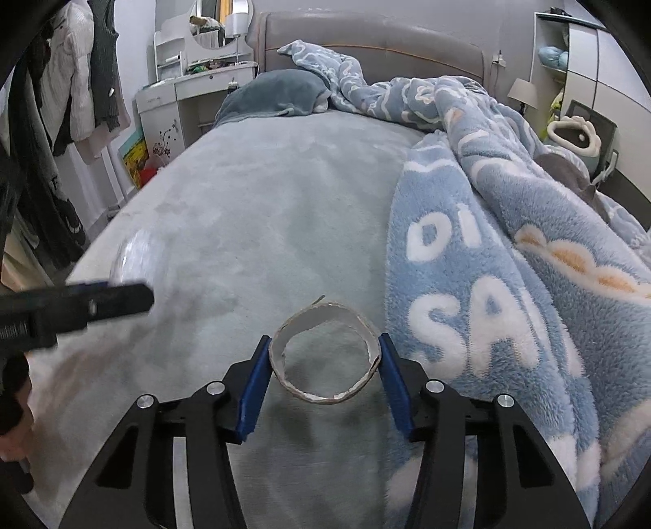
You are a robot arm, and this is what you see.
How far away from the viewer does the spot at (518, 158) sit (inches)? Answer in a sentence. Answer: Its depth is about 7.6 inches.
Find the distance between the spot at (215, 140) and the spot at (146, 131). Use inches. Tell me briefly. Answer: About 48.6 inches.
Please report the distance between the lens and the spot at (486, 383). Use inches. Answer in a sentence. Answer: The spot at (486, 383) sits about 3.2 inches away.
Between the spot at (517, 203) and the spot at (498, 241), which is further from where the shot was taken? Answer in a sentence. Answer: My answer is the spot at (517, 203).
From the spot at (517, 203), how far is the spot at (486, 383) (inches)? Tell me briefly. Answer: roughly 5.8 inches
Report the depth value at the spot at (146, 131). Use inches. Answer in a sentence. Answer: It's 42.9 inches away.
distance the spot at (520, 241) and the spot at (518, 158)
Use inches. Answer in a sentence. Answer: They're about 5.3 inches apart.
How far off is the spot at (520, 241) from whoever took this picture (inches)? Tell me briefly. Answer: Estimated at 5.6 inches.
